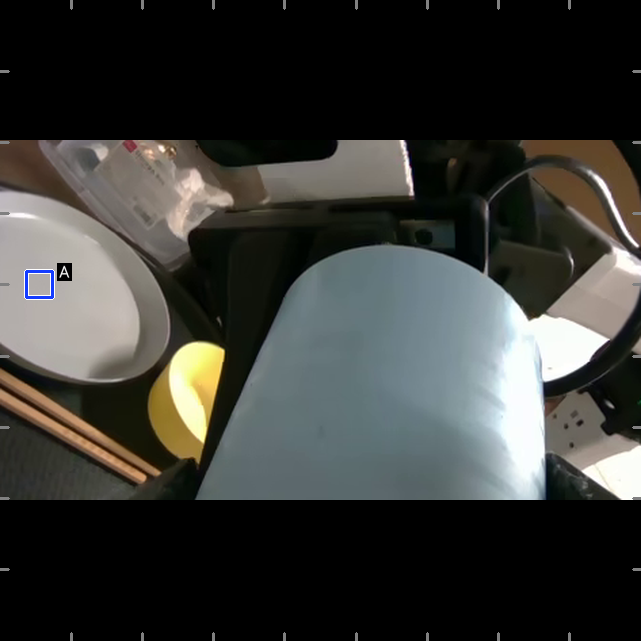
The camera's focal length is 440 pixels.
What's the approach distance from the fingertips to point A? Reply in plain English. It's 27.1 cm.
